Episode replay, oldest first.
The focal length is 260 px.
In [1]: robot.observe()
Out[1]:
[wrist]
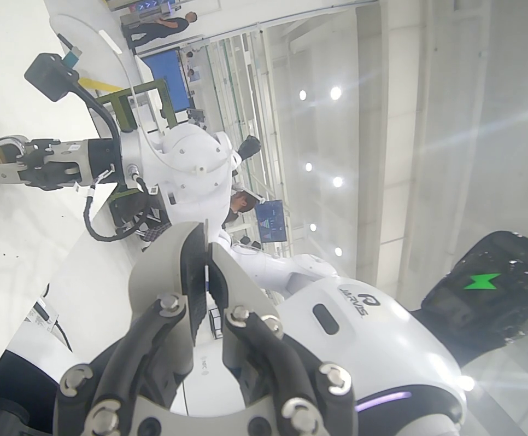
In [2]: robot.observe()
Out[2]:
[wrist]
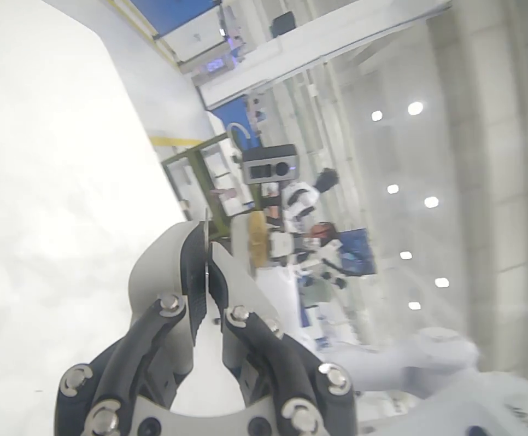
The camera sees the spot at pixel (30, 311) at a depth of 0.21 meters.
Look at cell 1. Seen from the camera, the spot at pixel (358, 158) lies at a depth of 4.67 meters.
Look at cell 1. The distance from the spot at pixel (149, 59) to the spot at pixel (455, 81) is 4.64 meters.
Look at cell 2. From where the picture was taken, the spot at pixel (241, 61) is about 4.68 meters away.
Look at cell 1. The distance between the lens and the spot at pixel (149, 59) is 4.68 meters.
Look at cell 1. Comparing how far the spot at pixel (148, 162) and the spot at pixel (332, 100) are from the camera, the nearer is the spot at pixel (148, 162).
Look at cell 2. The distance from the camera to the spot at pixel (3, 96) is 0.26 meters.
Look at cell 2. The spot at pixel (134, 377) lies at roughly 0.06 meters from the camera.
